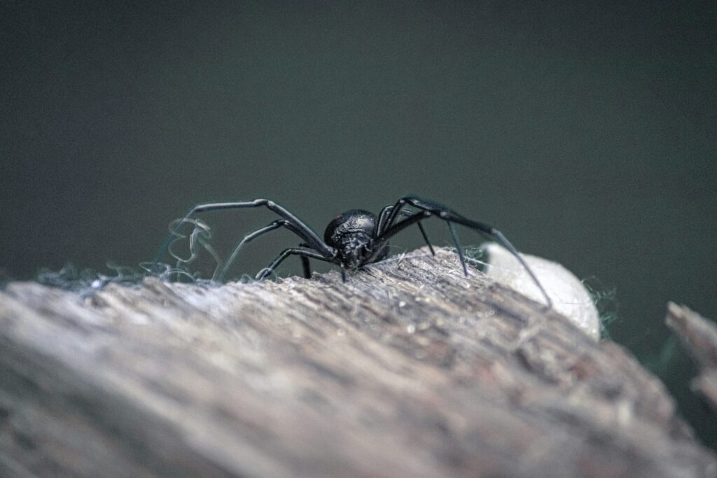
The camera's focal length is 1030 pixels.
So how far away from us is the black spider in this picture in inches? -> The depth is 4.1 inches.
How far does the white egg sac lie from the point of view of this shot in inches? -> It's 4.1 inches away.
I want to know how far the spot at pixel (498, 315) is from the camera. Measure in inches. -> 3.2 inches from the camera.
